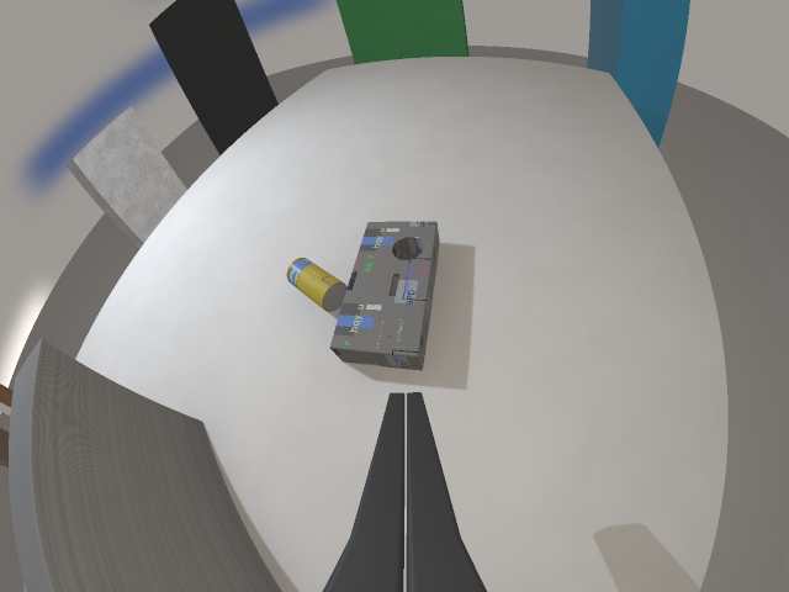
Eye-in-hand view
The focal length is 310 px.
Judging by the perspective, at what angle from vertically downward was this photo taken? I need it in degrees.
Roughly 35 degrees.
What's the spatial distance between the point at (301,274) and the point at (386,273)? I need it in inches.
Roughly 2.8 inches.
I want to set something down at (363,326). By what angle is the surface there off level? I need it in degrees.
Roughly 0 degrees.
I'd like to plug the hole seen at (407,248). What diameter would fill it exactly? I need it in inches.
Roughly 0.9 inches.
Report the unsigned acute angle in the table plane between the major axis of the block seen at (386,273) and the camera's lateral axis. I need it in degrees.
Roughly 80 degrees.
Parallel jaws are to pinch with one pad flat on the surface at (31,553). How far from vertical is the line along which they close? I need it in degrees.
Roughly 0 degrees.
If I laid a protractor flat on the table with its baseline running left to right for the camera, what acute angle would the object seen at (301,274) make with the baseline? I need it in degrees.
Roughly 40 degrees.
